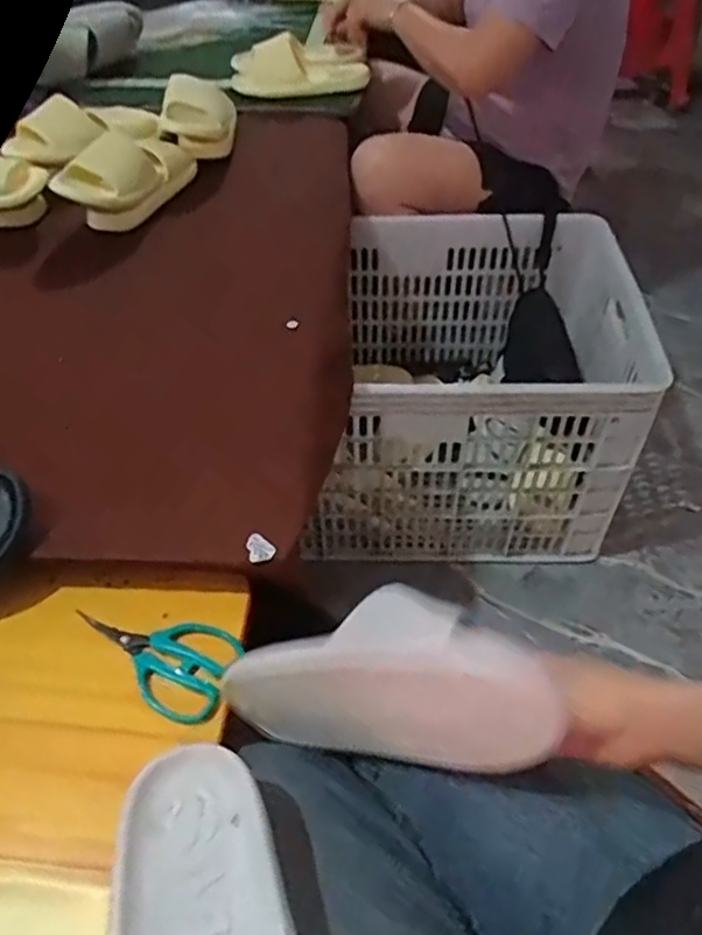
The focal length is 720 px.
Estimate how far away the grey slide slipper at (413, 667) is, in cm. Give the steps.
Edge pixels: (223, 675), (566, 731)
Actual span across the line of sight ≈ 24.9 cm
Apparent span = sqrt((566 - 223)^2 + (731 - 675)^2) = 348 px
Distance = focal length * actual span / apparent span = 720 * 24.9 / 348 = 51.5 cm
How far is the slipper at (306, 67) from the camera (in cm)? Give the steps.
Edge pixels: (231, 65), (368, 66)
Actual span across the line of sight ≈ 25.1 cm
Apparent span = sqrt((368 - 231)^2 + (66 - 65)^2) = 137 px
Distance = focal length * actual span / apparent span = 720 * 25.1 / 137 = 131.9 cm
